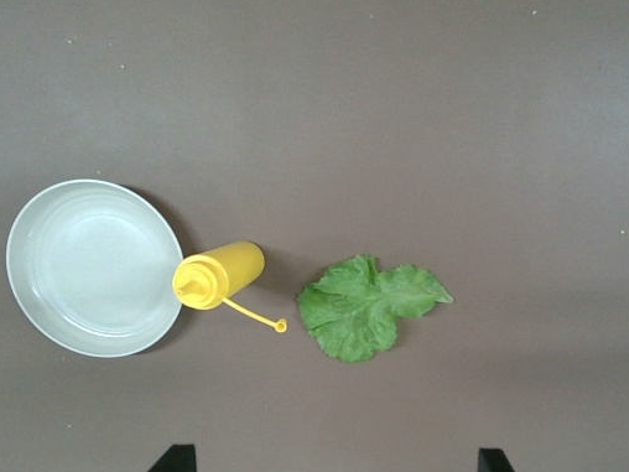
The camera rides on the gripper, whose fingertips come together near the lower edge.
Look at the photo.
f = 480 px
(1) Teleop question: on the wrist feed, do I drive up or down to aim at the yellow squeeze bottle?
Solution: Nudge it up.
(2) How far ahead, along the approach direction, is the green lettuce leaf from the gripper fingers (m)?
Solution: 0.373 m more.
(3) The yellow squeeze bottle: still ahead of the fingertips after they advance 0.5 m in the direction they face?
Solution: No
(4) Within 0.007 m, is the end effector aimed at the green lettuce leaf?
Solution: No
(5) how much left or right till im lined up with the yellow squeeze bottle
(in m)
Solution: About 0.121 m left.
